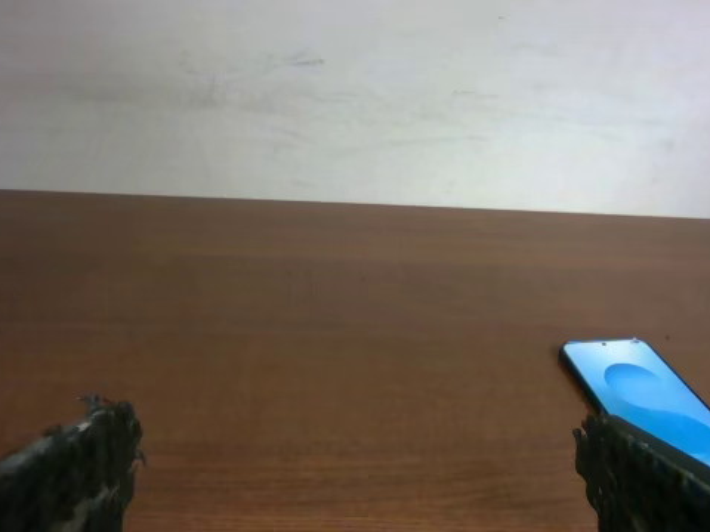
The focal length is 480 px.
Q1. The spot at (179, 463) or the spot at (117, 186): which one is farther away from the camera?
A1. The spot at (117, 186) is deeper.

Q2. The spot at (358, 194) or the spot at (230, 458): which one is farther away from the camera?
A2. The spot at (358, 194) is deeper.

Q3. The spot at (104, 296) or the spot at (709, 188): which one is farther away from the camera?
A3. The spot at (709, 188) is deeper.

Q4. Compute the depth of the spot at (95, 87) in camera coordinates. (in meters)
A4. 0.563 metres.

